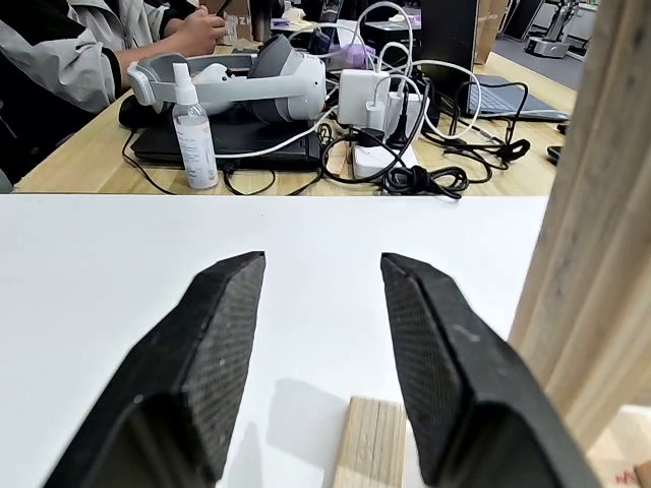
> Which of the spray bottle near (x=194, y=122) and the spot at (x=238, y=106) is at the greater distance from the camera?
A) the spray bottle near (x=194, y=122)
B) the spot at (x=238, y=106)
B
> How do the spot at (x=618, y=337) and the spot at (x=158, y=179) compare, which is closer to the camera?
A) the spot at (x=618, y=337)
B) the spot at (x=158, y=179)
A
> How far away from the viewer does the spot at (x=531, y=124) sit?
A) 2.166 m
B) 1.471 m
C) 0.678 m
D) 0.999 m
C
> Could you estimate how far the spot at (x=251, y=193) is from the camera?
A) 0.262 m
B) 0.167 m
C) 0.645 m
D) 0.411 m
D
